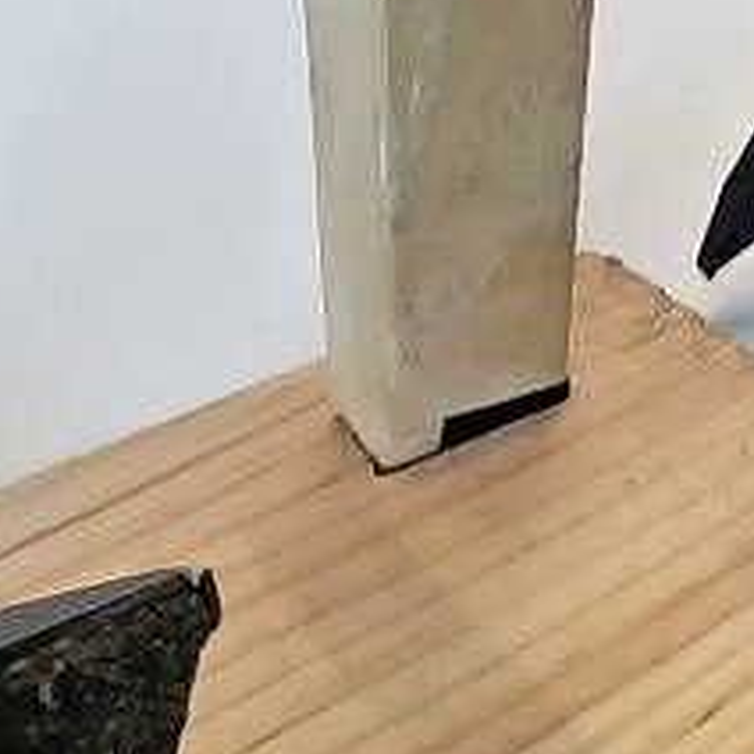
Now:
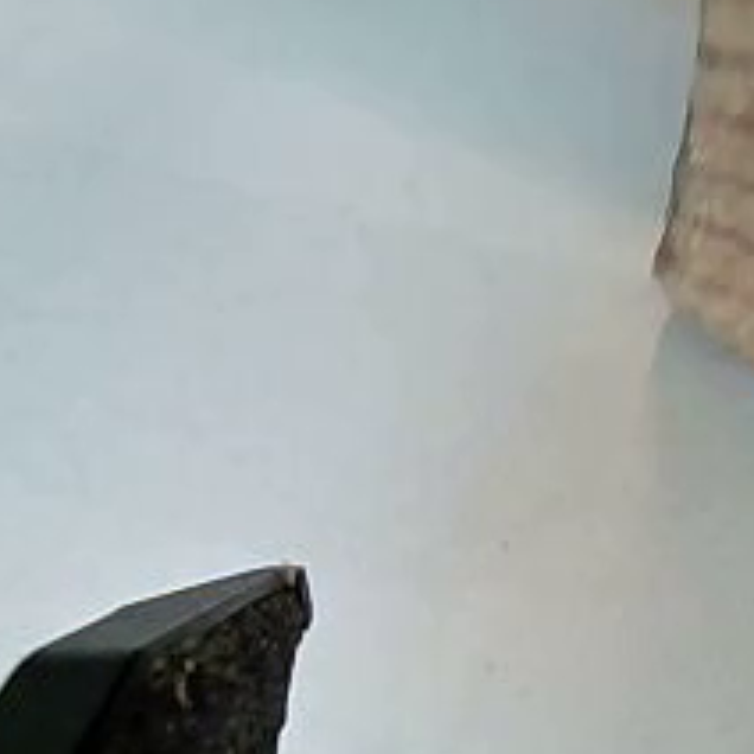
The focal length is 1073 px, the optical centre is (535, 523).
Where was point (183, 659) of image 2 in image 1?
on the gripper
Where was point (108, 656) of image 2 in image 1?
on the gripper
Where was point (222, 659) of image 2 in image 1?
on the gripper
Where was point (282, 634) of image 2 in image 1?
on the gripper
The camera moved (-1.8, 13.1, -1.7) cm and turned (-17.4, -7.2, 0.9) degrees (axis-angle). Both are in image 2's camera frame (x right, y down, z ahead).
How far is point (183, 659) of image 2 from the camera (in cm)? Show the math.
Same point in image 1: it moves with the camera, so can't triangulate
Depth by eye: about 7.4 cm
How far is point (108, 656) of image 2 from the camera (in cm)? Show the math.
Same point in image 1: it moves with the camera, so can't triangulate
Depth by eye: about 7.1 cm
